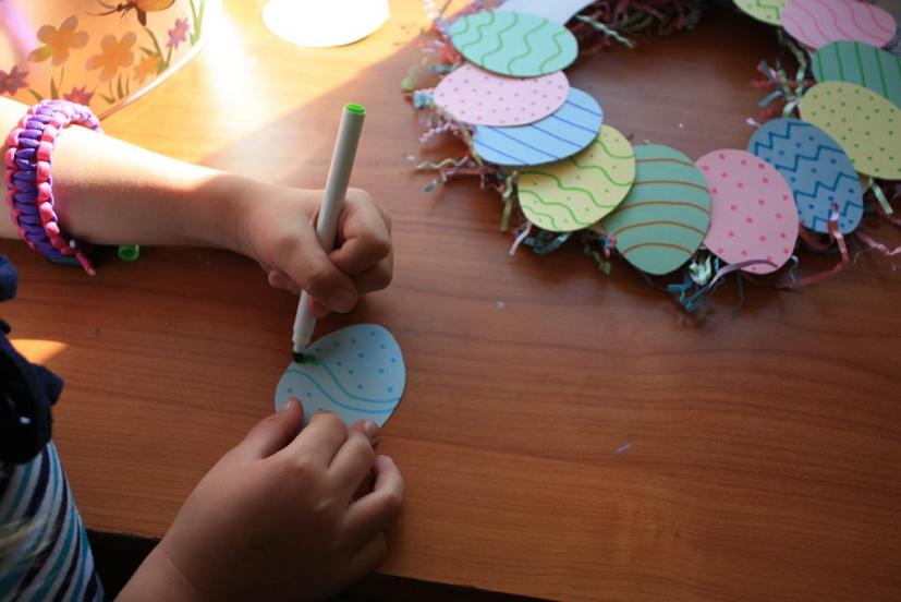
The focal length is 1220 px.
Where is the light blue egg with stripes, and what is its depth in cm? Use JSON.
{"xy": [543, 134], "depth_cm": 69.5}
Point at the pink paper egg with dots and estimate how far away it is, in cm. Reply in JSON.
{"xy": [500, 96], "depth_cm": 71.5}
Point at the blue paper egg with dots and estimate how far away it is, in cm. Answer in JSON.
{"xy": [348, 375], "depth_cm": 62.3}
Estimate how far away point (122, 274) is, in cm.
65.5
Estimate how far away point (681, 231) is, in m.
0.664
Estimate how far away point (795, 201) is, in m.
0.683
